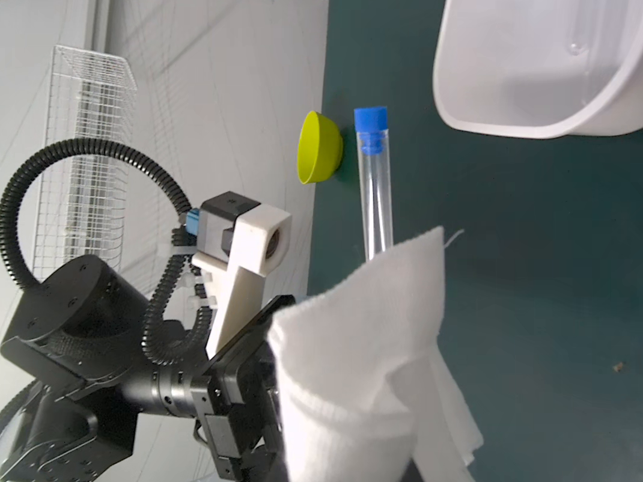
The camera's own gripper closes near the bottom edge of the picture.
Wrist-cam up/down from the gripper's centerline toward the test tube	Up.
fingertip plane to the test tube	0.114 metres.
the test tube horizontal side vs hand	Right.
